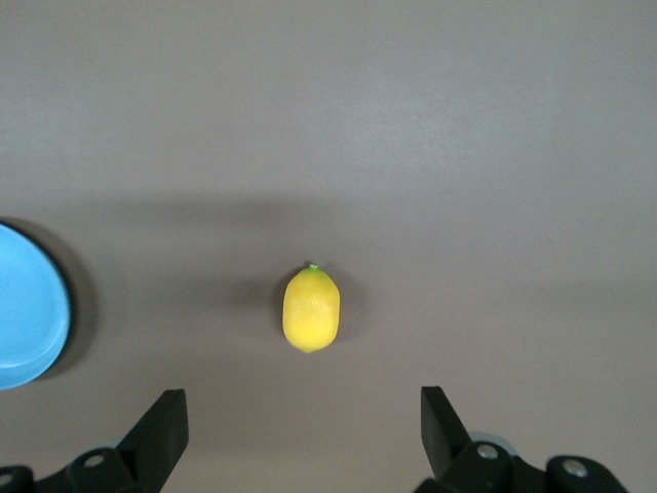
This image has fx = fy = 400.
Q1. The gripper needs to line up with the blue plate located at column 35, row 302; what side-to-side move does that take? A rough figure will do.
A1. 32 cm to the left.

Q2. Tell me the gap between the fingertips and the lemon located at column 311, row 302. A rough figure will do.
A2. Around 23 cm.

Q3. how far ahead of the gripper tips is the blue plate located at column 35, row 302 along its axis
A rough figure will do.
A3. Around 28 cm.

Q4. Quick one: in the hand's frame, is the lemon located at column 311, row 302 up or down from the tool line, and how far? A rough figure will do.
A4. 2 cm down.

